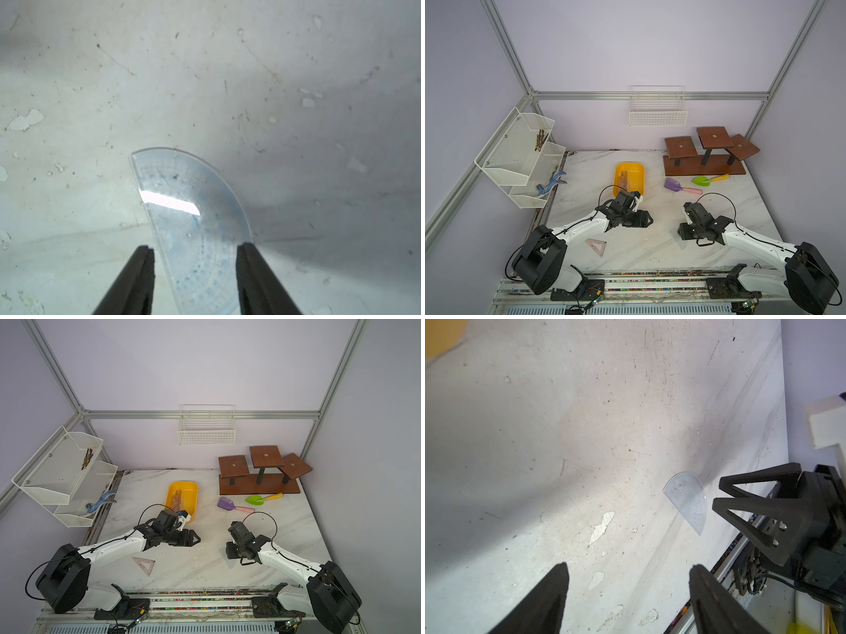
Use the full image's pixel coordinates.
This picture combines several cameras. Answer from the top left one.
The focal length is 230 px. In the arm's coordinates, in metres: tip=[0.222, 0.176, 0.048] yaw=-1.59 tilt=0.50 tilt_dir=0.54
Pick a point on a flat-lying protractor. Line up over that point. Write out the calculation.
Flat-lying protractor: at (188, 234)
Spot straight below the gripper: (212, 218)
Offset right in the image ≈ -0.014 m
Offset up in the image ≈ -0.010 m
Image right, in the arm's axes = (cos(yaw), sin(yaw)) = (cos(-1.59), sin(-1.59)) = (-0.019, -1.000)
Image up, in the arm's axes = (-sin(yaw), cos(yaw)) = (1.000, -0.019)
Move = offset right · image right + offset up · image up = -0.014 · (-0.019, -1.000) + (-0.010) · (1.000, -0.019) = (-0.010, 0.014) m
New position = tip + move = (0.222, 0.176) + (-0.010, 0.014) = (0.212, 0.190) m
Length of the move = √((-0.010)² + 0.014²) = 0.017 m
Lined up before moving (within 0.02 m)? 0.017 < 0.02, so yes
